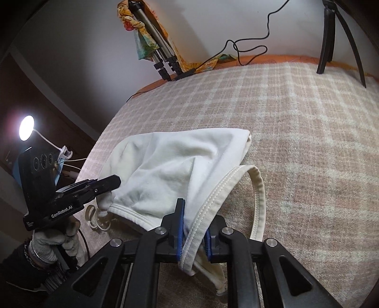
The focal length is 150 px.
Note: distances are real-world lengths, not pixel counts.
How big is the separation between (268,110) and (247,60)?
213 mm

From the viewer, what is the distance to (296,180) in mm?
114

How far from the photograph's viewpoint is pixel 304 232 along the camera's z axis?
0.087m

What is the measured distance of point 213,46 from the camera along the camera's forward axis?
1.035 feet

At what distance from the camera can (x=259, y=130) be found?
16.4 cm

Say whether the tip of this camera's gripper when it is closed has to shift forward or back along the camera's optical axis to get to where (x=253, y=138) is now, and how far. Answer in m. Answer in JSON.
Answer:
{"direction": "forward", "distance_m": 0.033}

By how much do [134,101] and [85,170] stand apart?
0.306m

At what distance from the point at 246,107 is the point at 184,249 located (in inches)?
7.80

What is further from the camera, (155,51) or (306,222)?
(155,51)

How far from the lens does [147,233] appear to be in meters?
0.077

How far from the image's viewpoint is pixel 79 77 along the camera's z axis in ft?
1.940

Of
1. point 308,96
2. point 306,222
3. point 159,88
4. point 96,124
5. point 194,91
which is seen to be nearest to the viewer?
point 306,222

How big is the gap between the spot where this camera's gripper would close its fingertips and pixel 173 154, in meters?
0.062

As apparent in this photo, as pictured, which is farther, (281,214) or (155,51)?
(155,51)

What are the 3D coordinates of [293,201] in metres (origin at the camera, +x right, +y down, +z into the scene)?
(0.095, 0.035, 0.106)

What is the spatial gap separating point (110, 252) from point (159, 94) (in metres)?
0.414

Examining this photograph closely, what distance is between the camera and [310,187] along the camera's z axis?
0.104 m

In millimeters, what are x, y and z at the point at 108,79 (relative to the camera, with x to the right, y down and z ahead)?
(-416, -429, 575)

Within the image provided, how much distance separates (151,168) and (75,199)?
100 mm

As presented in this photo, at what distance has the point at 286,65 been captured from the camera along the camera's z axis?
0.679 ft

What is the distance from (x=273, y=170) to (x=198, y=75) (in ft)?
1.037

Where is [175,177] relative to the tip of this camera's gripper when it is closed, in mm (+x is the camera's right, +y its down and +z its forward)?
(-15, -23, 16)

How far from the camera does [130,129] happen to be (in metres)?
0.344

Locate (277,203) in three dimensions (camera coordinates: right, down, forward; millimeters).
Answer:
(80, 37, 113)

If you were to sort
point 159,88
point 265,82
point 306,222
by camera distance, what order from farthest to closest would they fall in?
point 159,88, point 265,82, point 306,222

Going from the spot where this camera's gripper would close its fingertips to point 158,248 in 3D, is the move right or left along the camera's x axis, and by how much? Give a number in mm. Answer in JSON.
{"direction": "left", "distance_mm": 18}

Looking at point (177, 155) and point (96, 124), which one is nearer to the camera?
point (177, 155)
